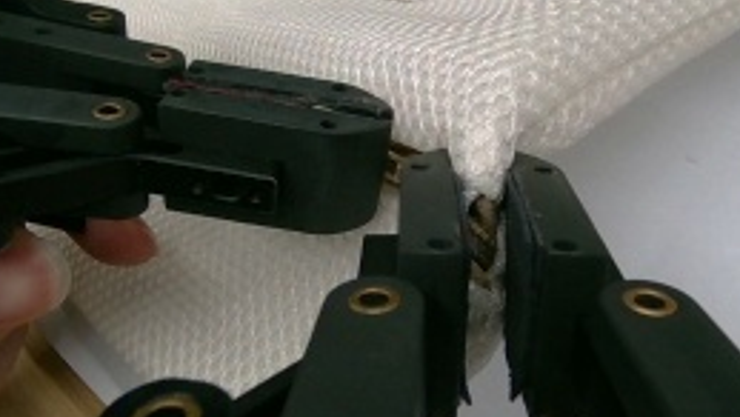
(1) depth from camera for point (x=472, y=135)
[inches] Answer in a sentence.
Solution: Point (x=472, y=135) has a depth from the camera of 4.3 inches.
(2) depth from camera for point (x=184, y=69)
[inches] Answer in a sentence.
Solution: Point (x=184, y=69) has a depth from the camera of 5.0 inches.
(3) depth from camera for point (x=64, y=181)
[inches] Answer in a sentence.
Solution: Point (x=64, y=181) has a depth from the camera of 4.2 inches.
(4) depth from camera for point (x=138, y=69)
[inches] Answer in a sentence.
Solution: Point (x=138, y=69) has a depth from the camera of 4.8 inches.
(5) depth from camera for point (x=664, y=84)
[inches] Answer in a sentence.
Solution: Point (x=664, y=84) has a depth from the camera of 7.4 inches.
(6) depth from camera for point (x=204, y=184)
[inches] Answer in a sentence.
Solution: Point (x=204, y=184) has a depth from the camera of 4.6 inches.
(7) Camera distance of point (x=647, y=232) (inches)? Answer in a sentence.
Solution: As far as I can tell, point (x=647, y=232) is 6.3 inches from the camera.
